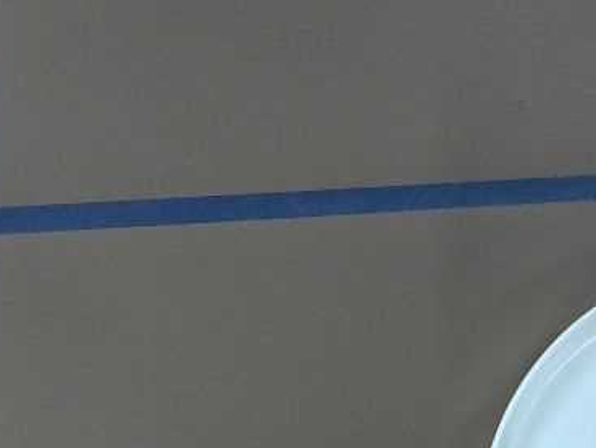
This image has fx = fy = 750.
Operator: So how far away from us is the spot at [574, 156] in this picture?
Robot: 282 mm
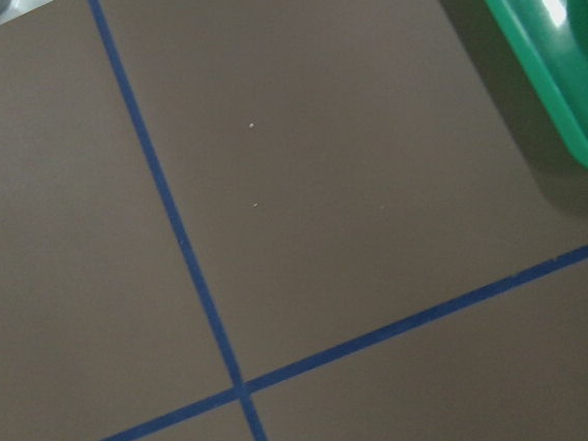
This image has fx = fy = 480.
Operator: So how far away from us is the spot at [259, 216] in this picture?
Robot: 402 mm
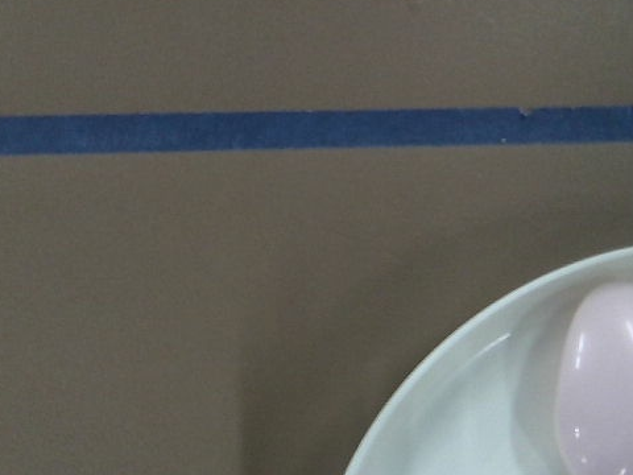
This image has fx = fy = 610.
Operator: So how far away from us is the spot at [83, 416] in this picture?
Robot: 151 mm
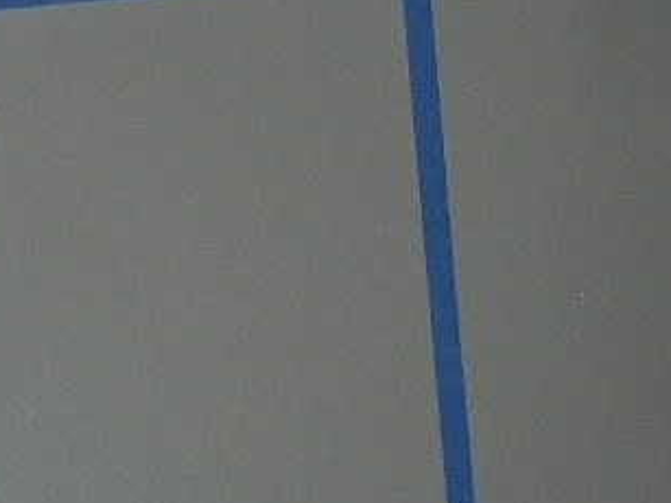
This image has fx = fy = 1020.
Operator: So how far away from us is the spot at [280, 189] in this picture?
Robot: 359 mm
